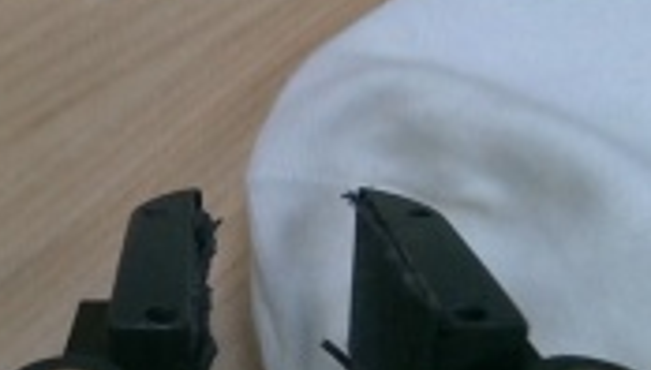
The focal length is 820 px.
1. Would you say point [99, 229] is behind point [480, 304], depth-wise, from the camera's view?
Yes.
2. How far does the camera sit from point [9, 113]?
13.5 cm.
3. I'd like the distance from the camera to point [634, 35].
14.8 cm.
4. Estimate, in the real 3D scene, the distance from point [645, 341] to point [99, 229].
7.8 cm.
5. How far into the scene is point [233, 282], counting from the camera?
11.3 cm.
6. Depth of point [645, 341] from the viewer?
9.9 cm.
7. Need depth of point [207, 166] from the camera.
13.6 cm.
